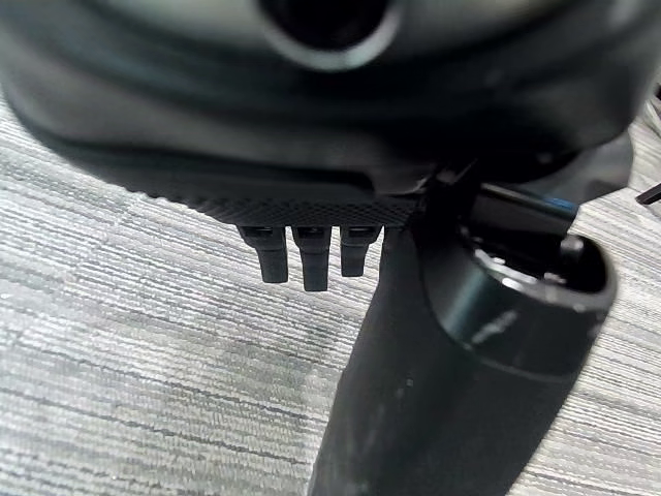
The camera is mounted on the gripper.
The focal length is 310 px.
[INFO] proximity winner point <260, 52> vs point <426, 392>: point <260, 52>
[INFO] lens-to-point <69, 84> distance (meters): 0.042
[INFO] farther from viewpoint point <231, 209> vs point <545, 472>: point <545, 472>
[INFO] point <317, 351> camera distance (meters): 0.223
[INFO] depth reading for point <445, 336> (meters): 0.058
